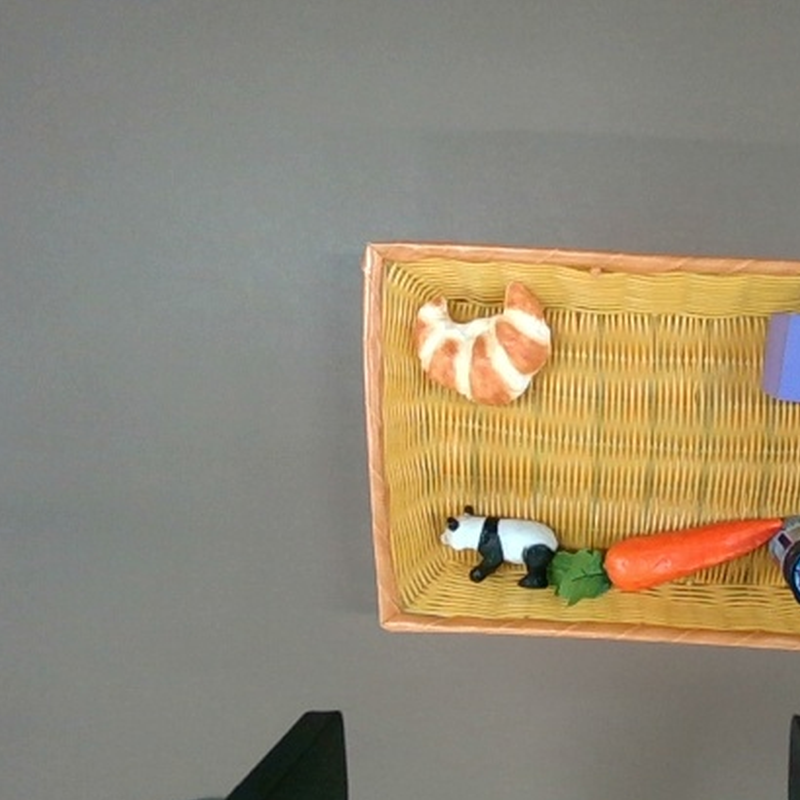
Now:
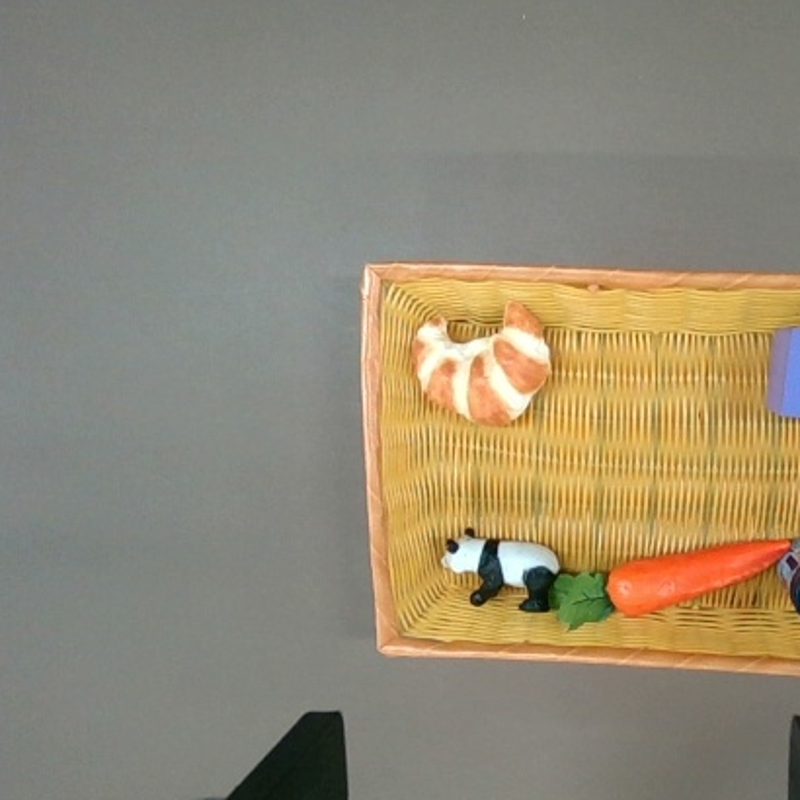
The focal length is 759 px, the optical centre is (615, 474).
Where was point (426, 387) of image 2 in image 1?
[427, 366]
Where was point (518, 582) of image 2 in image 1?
[517, 559]
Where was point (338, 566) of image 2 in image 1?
[337, 543]
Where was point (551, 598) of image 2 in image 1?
[549, 574]
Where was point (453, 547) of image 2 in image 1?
[453, 524]
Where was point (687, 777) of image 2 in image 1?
[679, 745]
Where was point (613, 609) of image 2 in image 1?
[610, 585]
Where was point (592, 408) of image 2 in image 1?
[590, 389]
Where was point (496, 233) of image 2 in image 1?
[496, 212]
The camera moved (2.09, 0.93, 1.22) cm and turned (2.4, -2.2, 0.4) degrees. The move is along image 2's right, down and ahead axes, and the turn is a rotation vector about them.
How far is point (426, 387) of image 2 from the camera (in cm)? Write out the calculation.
Same point in image 1: (427, 366)
Lens distortion: small
Corrected for the turn = (427, 366) rotated by (-2.4, 2.2, -0.4) degrees = (458, 400)
Parallax in x = 458 - 426 = 32 px
Pixels from centre = 458 - 615 = -157 px
Depth = (focal length * move right - pixels from centre * move ahead) / parallax = (759 * 2.09 - (-157) * 1.22) / 32 = (1586.31 - (-191.54)) / 32 = 1777.85 / 32 = 55.6 cm
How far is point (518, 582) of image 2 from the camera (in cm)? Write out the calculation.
Same point in image 1: (517, 559)
Lens distortion: small
Corrected for the turn = (517, 559) rotated by (-2.4, 2.2, -0.4) degrees = (547, 592)
Parallax in x = 547 - 518 = 29 px
Pixels from centre = 547 - 615 = -68 px
Depth = (focal length * move right - pixels from centre * move ahead) / parallax = (759 * 2.09 - (-68) * 1.22) / 29 = (1586.31 - (-82.96)) / 29 = 1669.27 / 29 = 57.6 cm
